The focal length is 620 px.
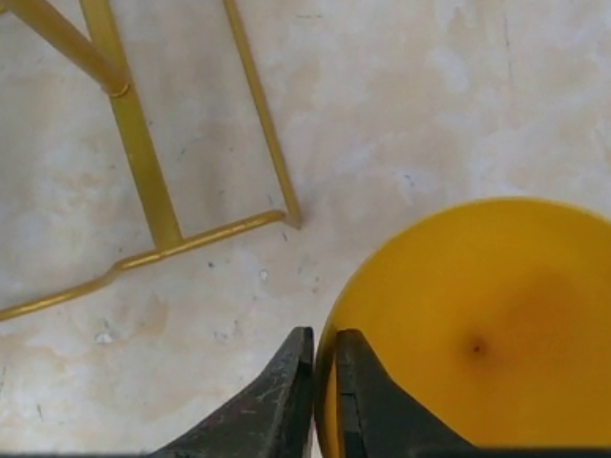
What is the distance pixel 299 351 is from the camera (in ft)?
0.41

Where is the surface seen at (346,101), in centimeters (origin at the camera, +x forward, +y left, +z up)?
(30.2, -2.0, 6.1)

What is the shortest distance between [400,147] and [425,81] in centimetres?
3.5

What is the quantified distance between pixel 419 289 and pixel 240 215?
14.7cm

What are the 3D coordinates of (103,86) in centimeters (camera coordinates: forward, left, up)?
(25.7, 8.1, 5.7)

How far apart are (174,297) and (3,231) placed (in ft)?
0.30

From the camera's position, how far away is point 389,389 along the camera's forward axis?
0.10 m

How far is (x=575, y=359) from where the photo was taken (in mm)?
160

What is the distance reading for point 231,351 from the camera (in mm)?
297

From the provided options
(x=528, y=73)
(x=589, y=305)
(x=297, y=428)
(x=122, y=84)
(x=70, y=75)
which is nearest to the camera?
(x=297, y=428)

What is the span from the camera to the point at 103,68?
0.25 metres

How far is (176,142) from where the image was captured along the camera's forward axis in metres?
0.31

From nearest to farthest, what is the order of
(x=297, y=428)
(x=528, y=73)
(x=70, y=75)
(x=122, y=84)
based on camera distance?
1. (x=297, y=428)
2. (x=122, y=84)
3. (x=528, y=73)
4. (x=70, y=75)

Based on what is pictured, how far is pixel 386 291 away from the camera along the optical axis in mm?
165

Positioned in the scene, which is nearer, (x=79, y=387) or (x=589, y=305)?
(x=589, y=305)

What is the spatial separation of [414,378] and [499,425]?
0.03 m

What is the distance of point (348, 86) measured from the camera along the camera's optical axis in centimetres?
30.3

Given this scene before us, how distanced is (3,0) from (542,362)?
0.19 metres

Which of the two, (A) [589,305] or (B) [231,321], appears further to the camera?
(B) [231,321]

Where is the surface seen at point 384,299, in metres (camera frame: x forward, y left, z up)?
(0.166, -0.021, -0.019)

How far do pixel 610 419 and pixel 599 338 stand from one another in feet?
0.07

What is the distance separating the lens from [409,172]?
0.30 m

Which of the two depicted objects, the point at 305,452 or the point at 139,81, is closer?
the point at 305,452
